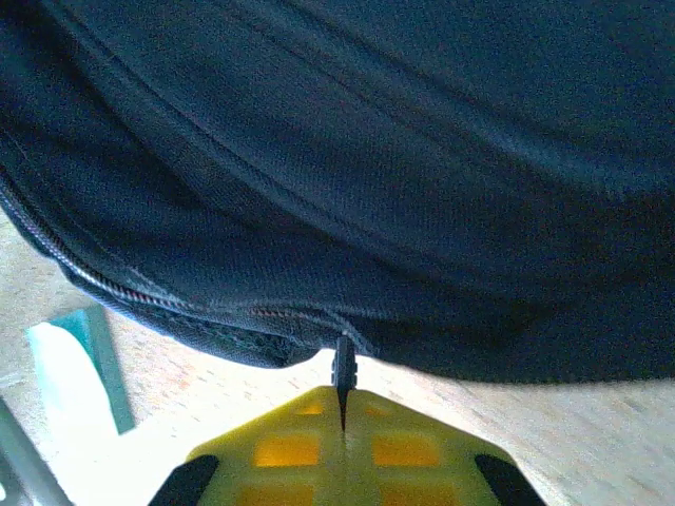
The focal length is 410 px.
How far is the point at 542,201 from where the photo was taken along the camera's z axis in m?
0.11

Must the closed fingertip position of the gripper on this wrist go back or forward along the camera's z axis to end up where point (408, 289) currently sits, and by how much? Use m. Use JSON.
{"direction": "forward", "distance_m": 0.036}

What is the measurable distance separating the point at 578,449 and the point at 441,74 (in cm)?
11.7

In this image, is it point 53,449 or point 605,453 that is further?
point 53,449

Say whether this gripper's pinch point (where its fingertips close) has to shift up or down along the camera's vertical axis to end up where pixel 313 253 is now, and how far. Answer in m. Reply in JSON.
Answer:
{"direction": "up", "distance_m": 0.036}

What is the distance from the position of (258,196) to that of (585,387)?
0.12 m

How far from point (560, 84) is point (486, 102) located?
0.75 inches

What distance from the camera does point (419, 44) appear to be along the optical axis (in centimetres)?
12.2

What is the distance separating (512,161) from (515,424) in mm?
80

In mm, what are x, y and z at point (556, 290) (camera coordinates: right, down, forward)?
(62, 9, 117)

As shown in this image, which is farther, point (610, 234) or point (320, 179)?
point (320, 179)

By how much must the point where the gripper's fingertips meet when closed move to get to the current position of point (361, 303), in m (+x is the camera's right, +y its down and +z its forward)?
(0.005, -0.021, 0.032)

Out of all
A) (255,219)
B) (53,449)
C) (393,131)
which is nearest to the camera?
(393,131)

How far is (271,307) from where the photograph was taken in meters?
0.13

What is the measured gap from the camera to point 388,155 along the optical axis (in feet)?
0.43

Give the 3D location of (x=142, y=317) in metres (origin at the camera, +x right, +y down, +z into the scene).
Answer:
(-0.075, 0.023, 0.158)

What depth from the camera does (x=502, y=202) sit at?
0.393ft

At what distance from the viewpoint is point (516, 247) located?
119 mm

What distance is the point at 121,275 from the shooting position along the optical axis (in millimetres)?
142

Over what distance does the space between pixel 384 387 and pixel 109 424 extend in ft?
0.58

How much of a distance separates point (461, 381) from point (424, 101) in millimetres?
89

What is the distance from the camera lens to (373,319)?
125 mm

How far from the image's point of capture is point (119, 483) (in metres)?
0.25

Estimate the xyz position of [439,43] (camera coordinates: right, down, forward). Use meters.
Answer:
(0.029, -0.062, 0.120)

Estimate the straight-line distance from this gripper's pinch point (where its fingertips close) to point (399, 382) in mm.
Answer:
58

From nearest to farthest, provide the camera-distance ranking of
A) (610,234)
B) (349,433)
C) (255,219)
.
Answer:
(349,433), (610,234), (255,219)
